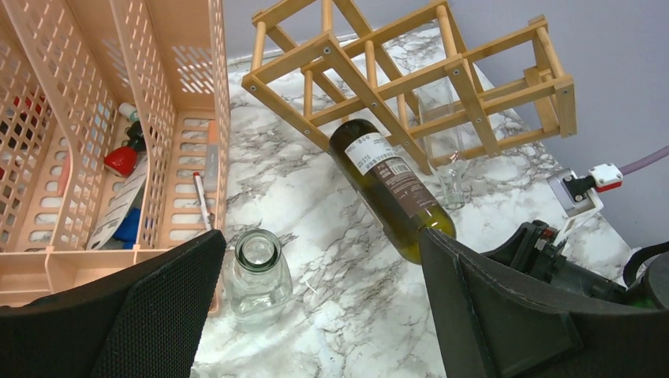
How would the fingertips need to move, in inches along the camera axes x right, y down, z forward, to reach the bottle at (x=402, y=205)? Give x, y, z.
(3.2, -0.2, 9.5)

